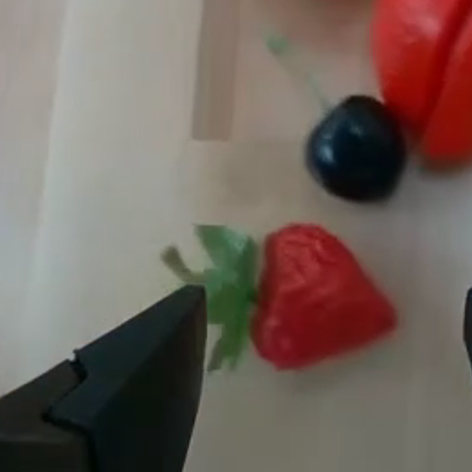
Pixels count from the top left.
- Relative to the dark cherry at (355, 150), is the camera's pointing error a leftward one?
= yes
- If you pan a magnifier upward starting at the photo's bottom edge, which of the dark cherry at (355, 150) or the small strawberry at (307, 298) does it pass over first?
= the small strawberry
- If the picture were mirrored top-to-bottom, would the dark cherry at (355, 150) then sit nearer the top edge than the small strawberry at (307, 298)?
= no
